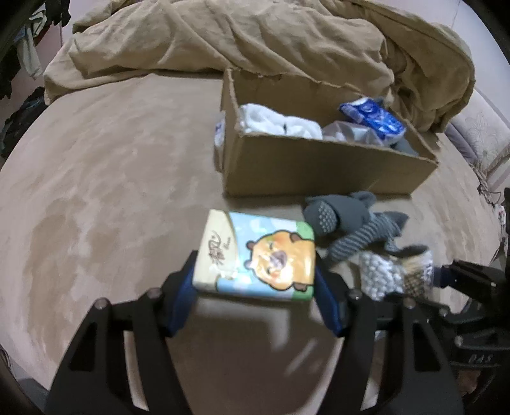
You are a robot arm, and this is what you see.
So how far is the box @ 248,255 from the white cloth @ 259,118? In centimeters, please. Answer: 12.3
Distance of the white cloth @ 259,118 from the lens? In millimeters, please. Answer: 163
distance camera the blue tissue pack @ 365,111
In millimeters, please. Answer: 184
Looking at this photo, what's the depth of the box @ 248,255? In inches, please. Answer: 3.8
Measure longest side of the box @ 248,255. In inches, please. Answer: 2.4
